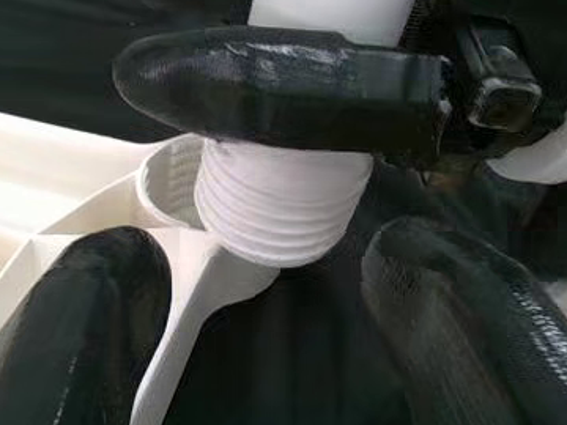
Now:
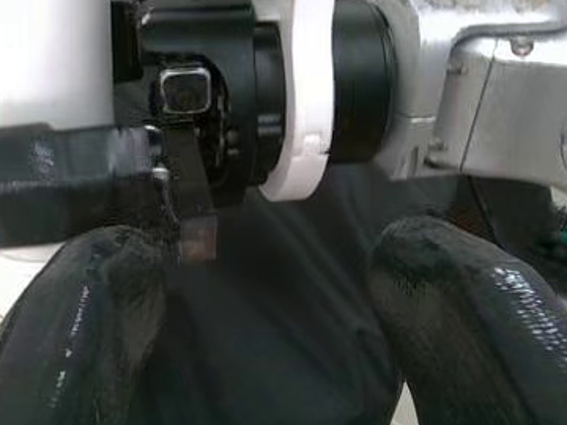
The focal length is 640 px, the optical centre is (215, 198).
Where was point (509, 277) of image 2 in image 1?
on the gripper
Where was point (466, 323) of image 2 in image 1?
on the gripper
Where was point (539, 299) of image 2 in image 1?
on the gripper
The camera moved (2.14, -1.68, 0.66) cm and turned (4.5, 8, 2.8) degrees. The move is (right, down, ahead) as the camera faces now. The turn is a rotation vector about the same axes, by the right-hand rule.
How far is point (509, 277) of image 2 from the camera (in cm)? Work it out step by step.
In image 1: it moves with the camera, so can't triangulate
Estimated depth: about 7.3 cm
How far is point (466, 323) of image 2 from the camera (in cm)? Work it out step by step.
In image 1: it moves with the camera, so can't triangulate
Estimated depth: about 7.2 cm
